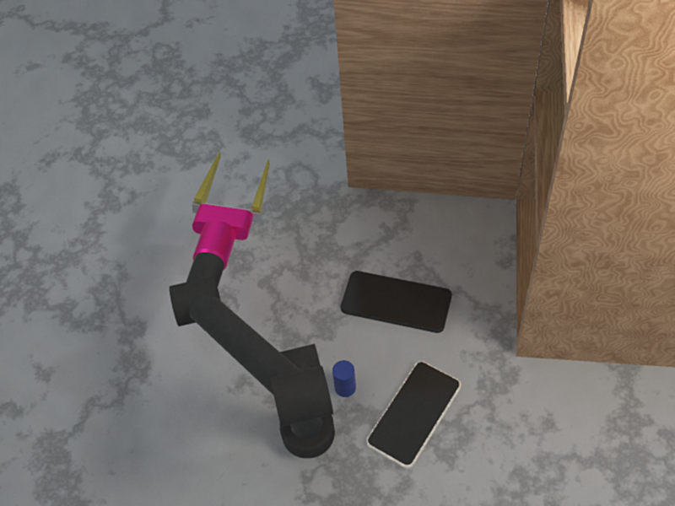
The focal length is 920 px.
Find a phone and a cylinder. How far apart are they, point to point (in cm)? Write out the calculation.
Phone: at (396, 301), depth ≈ 137.4 cm
Cylinder: at (344, 378), depth ≈ 125.6 cm
Difference in the image plane ≈ 12.6 cm
Depth difference = 137.4 − 125.6 = 11.8 cm
Straight-line distance = √(difference in the image plane² + depth difference²) = √(12.6² + 11.8²) = 17.3 cm
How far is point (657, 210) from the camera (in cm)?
101.3
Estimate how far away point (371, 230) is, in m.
1.460
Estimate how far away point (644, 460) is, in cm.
122.3
